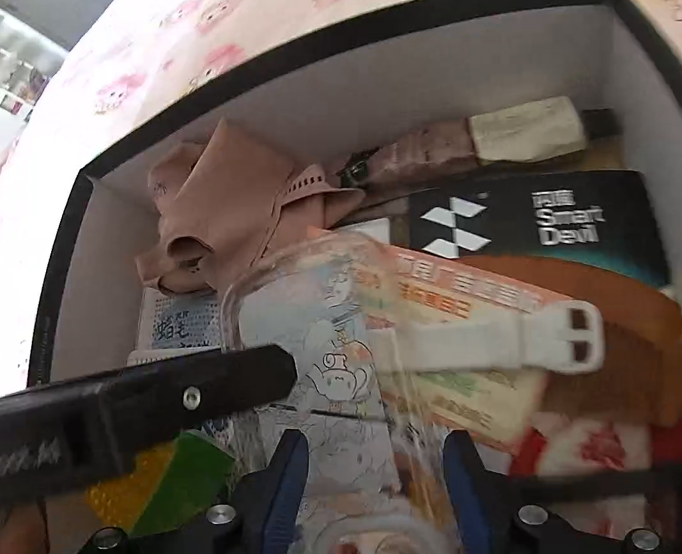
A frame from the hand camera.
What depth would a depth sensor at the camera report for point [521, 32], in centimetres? 12.3 cm.
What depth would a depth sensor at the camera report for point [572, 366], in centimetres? 10.1 cm.
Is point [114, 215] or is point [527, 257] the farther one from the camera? Point [114, 215].
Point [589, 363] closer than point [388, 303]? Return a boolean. True
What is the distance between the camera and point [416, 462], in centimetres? 11.9 cm.
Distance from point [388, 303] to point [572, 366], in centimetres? 6.6 cm.
